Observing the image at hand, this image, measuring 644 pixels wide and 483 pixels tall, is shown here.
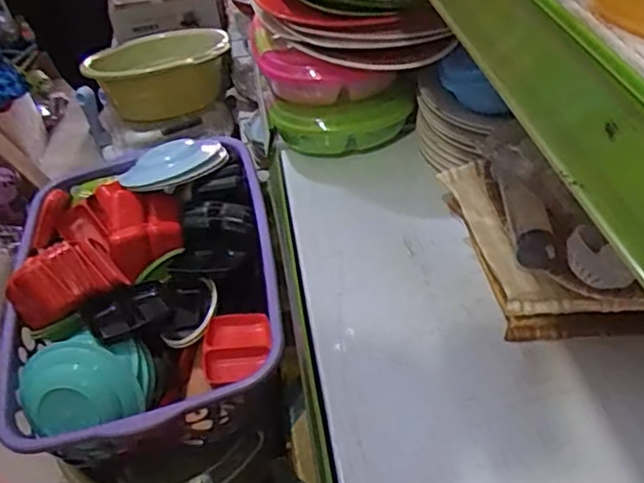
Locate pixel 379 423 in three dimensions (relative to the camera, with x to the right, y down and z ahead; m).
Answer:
(0.045, 0.142, 0.508)

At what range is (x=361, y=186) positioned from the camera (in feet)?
2.464

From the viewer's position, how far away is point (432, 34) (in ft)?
2.124

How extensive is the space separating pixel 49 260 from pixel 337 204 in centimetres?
33.2

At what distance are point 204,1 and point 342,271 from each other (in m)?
0.916

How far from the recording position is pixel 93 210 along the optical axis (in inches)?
33.53

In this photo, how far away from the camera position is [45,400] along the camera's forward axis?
26.57 inches

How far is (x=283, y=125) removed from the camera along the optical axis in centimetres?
75.7

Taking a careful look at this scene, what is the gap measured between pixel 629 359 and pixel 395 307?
0.196m

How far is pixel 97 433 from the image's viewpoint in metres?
0.649

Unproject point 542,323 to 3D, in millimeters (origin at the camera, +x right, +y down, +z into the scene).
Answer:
(177, 66, 522)

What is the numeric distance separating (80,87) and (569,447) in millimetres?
1076

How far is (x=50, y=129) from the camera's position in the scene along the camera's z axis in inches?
104.02

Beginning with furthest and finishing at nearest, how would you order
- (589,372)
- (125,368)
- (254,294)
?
(254,294), (125,368), (589,372)

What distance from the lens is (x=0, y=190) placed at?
6.649 ft

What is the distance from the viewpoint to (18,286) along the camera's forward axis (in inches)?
29.53

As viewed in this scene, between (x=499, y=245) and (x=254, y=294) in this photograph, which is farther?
(x=254, y=294)

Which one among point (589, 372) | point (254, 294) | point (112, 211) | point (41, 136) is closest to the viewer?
point (589, 372)

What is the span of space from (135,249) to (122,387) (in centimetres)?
19.8

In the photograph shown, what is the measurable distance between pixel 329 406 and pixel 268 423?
0.870 ft

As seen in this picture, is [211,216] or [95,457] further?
[211,216]

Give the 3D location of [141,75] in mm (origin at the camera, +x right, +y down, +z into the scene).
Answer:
(-296, -272, 1065)

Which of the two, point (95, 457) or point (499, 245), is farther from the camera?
point (95, 457)
